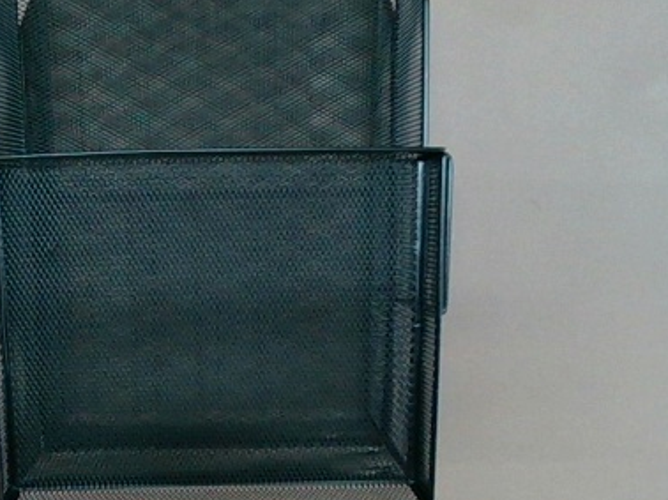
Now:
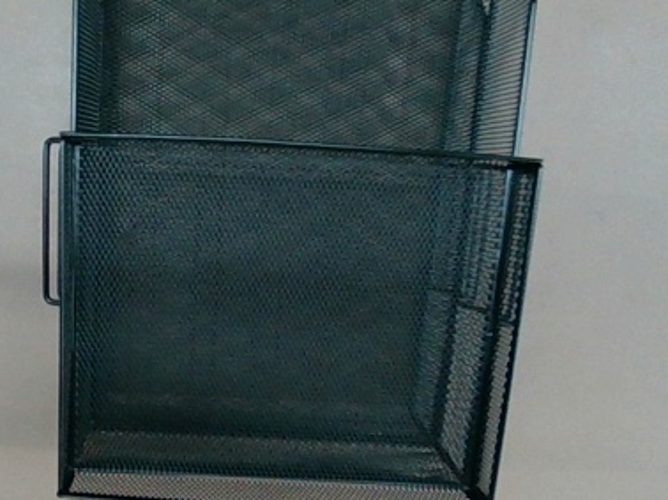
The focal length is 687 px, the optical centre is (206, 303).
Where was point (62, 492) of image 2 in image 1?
out of view
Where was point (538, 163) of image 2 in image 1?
[441, 151]
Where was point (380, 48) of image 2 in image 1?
[301, 66]
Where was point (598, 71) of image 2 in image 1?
[517, 64]
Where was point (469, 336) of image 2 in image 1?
[401, 330]
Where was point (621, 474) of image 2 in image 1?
[585, 461]
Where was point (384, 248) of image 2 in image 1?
[323, 252]
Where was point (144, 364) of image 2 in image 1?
[96, 384]
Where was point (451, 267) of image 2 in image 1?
[386, 265]
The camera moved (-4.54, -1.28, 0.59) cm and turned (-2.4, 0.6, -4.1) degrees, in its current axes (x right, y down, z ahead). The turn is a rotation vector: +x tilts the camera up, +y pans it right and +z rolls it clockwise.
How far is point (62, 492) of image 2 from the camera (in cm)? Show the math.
Same point in image 1: out of view, so can't triangulate
Depth by eye ≈ 38.3 cm
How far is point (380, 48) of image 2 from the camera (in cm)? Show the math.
Same point in image 1: (301, 66)
Lens distortion: small
With the camera's turn undone = (301, 66) rotated by (2.4, -0.6, 4.1) degrees = (313, 41)
Shift in x = 313 - 380 = -67 px
Pixels from centre = 313 - 206 = 107 px
Depth = (focal length · move right - pixels from centre · move ahead) / shift = (687 · (-4.54) - 107 · 0.59) / (-67) = (-3118.98 - 63.13) / (-67) = -3182.11 / (-67) = 47.5 cm
